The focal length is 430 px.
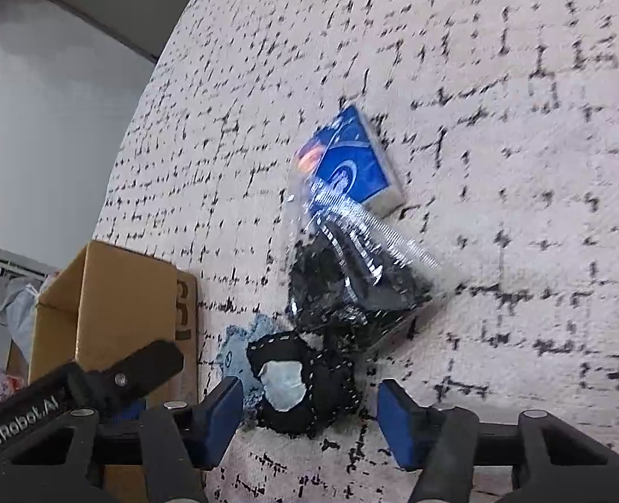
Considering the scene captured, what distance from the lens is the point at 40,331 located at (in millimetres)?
347

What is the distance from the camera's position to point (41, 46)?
47.43 inches

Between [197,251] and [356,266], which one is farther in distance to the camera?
[197,251]

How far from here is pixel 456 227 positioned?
191 mm

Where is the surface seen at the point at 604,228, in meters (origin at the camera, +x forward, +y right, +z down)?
(0.147, 0.122, -0.012)

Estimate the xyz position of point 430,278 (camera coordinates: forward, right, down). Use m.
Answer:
(0.184, 0.053, 0.012)

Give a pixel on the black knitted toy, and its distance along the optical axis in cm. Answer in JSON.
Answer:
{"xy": [302, 390], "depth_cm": 19.8}

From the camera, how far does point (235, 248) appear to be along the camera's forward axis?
1.023 ft

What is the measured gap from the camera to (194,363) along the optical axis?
30.5 cm

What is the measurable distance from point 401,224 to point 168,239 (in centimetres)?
25.3

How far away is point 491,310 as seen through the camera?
17.1 centimetres

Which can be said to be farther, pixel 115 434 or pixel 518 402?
pixel 518 402

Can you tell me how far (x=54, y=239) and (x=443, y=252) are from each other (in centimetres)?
143.8

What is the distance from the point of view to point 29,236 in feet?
3.989

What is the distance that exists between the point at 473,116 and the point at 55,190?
4.783 feet

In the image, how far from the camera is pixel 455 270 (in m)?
0.186

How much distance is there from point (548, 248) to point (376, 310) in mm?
78

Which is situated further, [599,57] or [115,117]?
[115,117]
